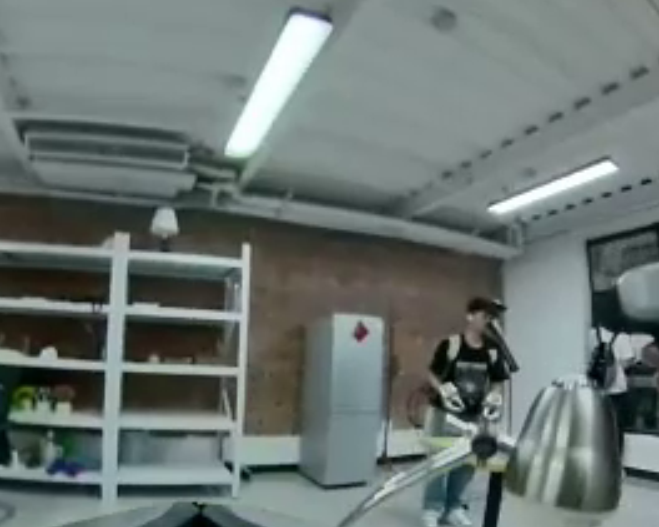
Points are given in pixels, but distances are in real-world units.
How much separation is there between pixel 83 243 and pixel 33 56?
1579 millimetres

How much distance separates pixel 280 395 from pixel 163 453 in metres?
1.21

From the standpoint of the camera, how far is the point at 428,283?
4562mm

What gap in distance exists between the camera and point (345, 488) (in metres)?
2.94

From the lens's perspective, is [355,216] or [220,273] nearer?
[220,273]

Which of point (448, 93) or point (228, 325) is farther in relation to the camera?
point (228, 325)

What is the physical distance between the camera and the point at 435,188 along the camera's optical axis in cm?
388.6

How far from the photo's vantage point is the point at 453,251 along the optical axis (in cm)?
489.8

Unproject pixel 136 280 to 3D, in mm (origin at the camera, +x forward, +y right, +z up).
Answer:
(2895, -1619, -118)

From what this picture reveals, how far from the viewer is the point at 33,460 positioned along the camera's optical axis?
1.85 m

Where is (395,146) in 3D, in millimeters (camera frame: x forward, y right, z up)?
(3205, 560, 956)

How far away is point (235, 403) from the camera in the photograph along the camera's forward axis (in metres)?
3.03

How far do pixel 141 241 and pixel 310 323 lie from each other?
1.79 meters

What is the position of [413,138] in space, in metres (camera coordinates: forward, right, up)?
(3.096, 0.682, 0.982)

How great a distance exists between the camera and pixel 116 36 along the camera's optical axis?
171.4 centimetres

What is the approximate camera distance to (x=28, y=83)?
1.83 m

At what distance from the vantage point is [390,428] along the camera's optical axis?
3934 millimetres

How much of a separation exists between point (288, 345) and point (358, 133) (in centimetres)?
195.4

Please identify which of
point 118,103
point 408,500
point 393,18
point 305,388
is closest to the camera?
point 393,18

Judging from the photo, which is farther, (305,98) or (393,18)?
(305,98)

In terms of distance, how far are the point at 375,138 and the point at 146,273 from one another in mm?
2169

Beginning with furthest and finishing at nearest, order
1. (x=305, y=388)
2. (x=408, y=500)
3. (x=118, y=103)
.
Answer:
1. (x=305, y=388)
2. (x=408, y=500)
3. (x=118, y=103)

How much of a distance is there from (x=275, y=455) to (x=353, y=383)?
1.04 meters
